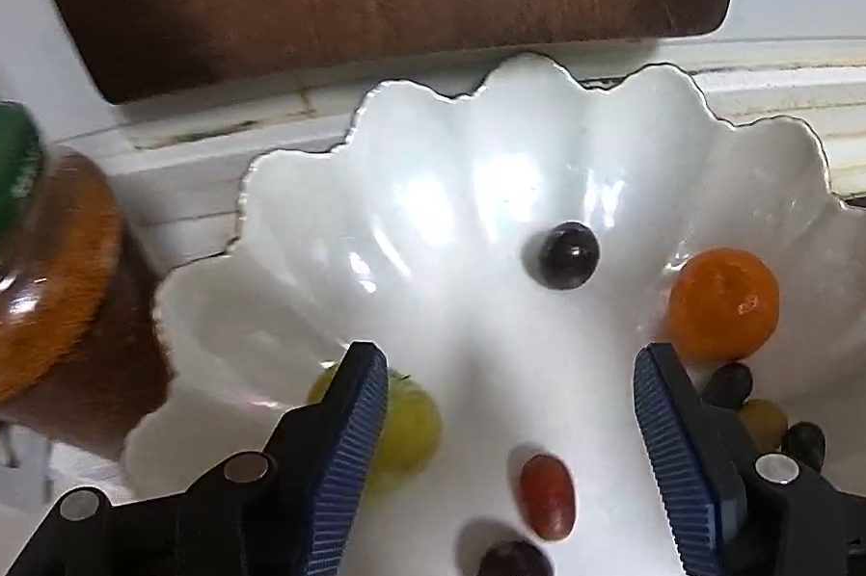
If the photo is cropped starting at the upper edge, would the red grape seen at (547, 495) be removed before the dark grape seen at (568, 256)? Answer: no
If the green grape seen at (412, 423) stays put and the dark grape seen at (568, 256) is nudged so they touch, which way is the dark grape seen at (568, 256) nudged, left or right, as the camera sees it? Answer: left
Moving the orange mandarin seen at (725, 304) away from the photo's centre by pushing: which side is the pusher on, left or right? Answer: left
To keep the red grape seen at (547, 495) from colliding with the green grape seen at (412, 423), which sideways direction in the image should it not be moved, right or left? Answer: left
